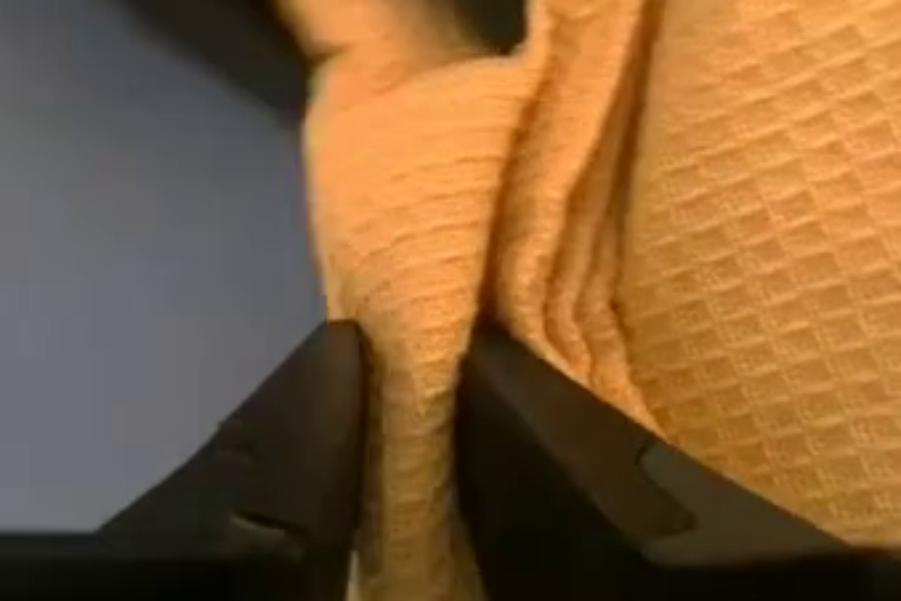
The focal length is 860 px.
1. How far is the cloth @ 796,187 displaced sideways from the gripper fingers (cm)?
right 4.4
